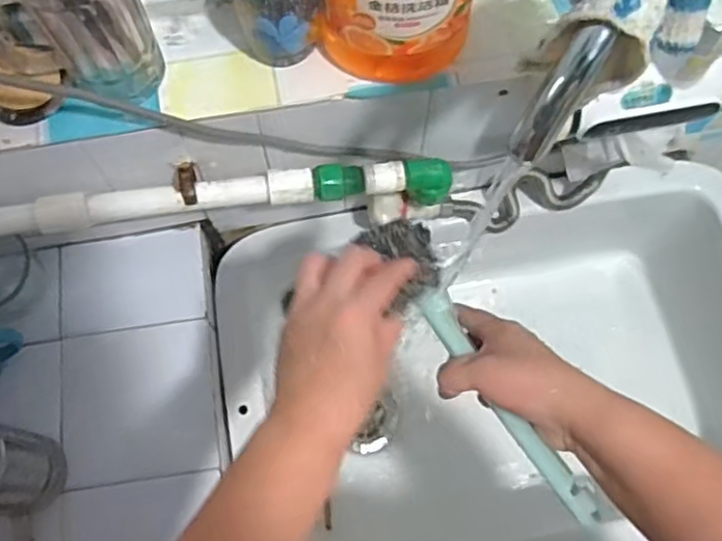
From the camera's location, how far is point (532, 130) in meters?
0.35

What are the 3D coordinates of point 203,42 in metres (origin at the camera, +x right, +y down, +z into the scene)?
(-0.138, -0.197, 0.567)

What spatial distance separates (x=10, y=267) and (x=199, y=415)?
0.26 m

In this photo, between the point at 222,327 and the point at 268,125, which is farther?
the point at 222,327

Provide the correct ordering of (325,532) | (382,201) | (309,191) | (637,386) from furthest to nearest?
(637,386)
(325,532)
(382,201)
(309,191)

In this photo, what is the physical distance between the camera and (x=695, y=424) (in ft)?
2.83

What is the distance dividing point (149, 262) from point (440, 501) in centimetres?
45.3

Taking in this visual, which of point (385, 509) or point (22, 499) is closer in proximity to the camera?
point (22, 499)

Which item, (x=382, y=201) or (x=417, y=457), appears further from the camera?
(x=417, y=457)

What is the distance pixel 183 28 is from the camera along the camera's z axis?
0.57 meters

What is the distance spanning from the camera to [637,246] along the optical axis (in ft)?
2.97

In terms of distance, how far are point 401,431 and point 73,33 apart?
0.59 m

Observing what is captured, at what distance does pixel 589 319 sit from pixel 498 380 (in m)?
0.58

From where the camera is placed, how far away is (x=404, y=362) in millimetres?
848

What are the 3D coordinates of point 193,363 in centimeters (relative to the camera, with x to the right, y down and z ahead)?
(-16.8, 9.4, 65.4)

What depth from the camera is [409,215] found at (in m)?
0.69

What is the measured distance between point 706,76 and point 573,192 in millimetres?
213

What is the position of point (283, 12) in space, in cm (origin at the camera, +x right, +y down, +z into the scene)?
(-5.9, -19.3, 49.4)

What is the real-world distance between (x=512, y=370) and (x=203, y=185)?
0.32 meters

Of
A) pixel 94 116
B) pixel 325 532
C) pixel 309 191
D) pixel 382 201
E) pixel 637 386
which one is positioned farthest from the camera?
pixel 637 386

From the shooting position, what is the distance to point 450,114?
63.5cm

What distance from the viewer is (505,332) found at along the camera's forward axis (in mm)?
451

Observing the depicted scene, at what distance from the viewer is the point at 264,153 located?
61.4cm
